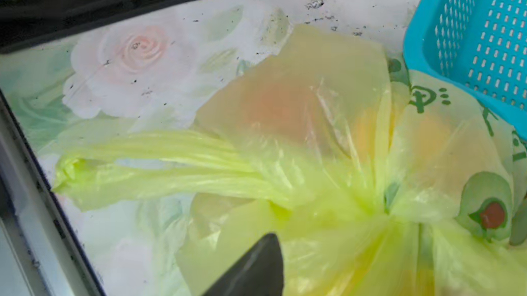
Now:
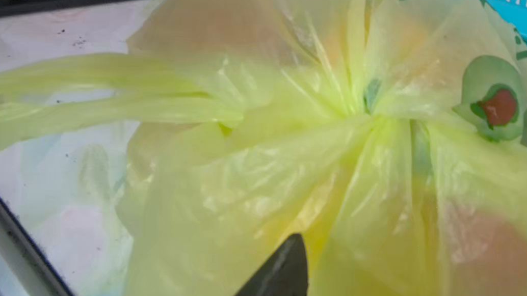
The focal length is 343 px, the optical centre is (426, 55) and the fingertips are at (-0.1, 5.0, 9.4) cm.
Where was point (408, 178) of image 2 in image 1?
[414, 268]
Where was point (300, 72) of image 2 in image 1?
[337, 170]
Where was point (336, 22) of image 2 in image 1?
[366, 124]
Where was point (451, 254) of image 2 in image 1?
out of view
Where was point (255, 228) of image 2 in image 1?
out of view
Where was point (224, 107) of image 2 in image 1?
[274, 188]
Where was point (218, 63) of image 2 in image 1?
[275, 155]
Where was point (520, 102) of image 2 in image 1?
[508, 211]
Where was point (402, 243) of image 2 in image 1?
out of view
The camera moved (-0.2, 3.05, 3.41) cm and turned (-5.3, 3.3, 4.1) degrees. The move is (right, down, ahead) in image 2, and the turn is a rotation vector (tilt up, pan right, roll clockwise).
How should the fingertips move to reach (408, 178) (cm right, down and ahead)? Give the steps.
In image 1: (414, 268)
Lens distortion: small, but non-square pixels can throw off triangulation
Estimated depth ≈ 10.2 cm
Right of the camera ≈ -0.5 cm
Down from the camera ≈ 3.4 cm
Offset = (right, down, depth) - fingertips = (-0.5, 3.4, 10.2) - (-0.1, 5.0, 9.4) = (-0.4, -1.6, 0.8) cm
Between the fingers? maybe
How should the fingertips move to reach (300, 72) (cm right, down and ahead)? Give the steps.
In image 1: (337, 170)
Lens distortion: small, but non-square pixels can throw off triangulation
Estimated depth ≈ 11.6 cm
Right of the camera = (x - centre x) * depth / focal length = (300 - 426) * 11.6 / 343 = -4.3 cm
Down from the camera = (y - centre y) * depth / focal length = (72 - 55) * 11.6 / 343 = 0.6 cm
Offset = (right, down, depth) - fingertips = (-4.3, 0.6, 11.6) - (-0.1, 5.0, 9.4) = (-4.2, -4.4, 2.2) cm
Between the fingers? no
